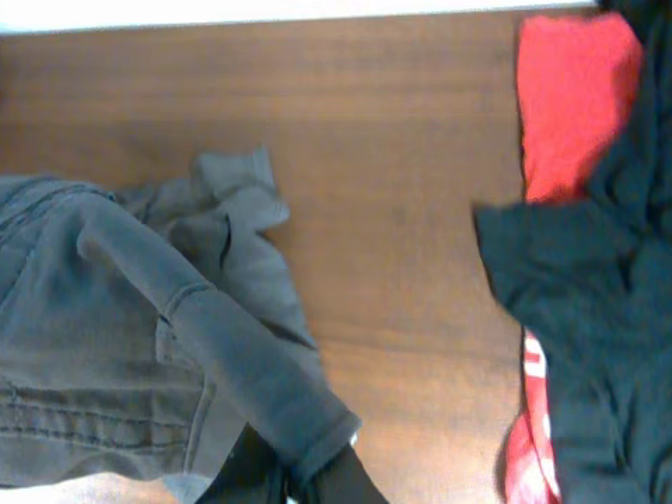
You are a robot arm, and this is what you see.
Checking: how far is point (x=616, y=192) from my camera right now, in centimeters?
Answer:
46.0 centimeters, roughly.
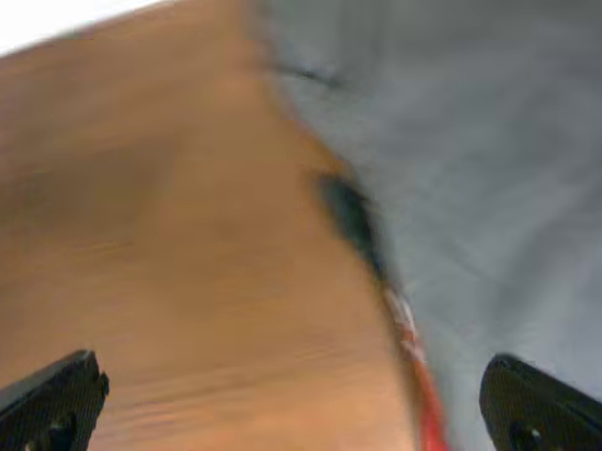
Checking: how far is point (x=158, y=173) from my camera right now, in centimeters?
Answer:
40.4 centimeters, roughly.
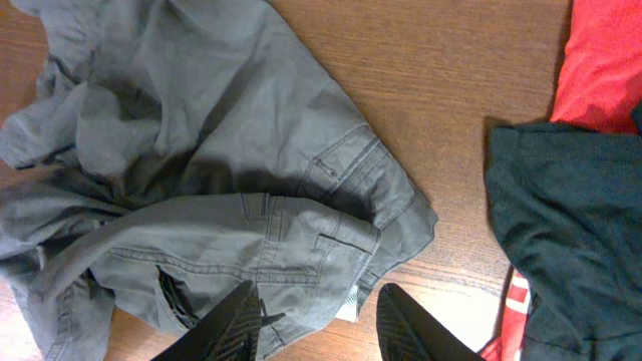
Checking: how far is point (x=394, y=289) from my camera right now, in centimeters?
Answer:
8.6 centimeters, roughly.
